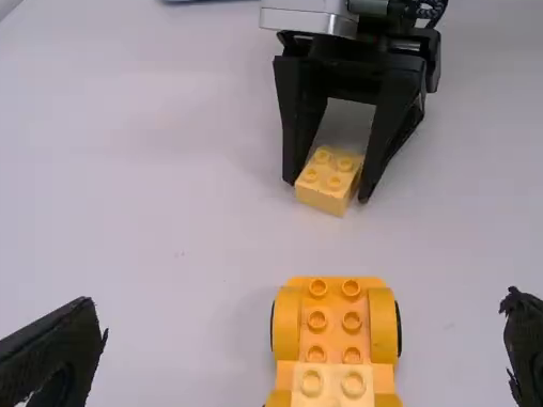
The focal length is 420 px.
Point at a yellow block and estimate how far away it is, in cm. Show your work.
Position in the image: (328, 392)
Endpoints: (292, 391), (373, 391)
Span in pixels = 373 − 292 = 81 px
Actual span ≈ 3.2 cm
Depth = focal length × actual span / span in pixels = 420 × 3.2 / 81 = 16.6 cm
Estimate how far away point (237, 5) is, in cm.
46.6
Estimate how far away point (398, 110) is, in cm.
23.7
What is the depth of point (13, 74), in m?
0.415
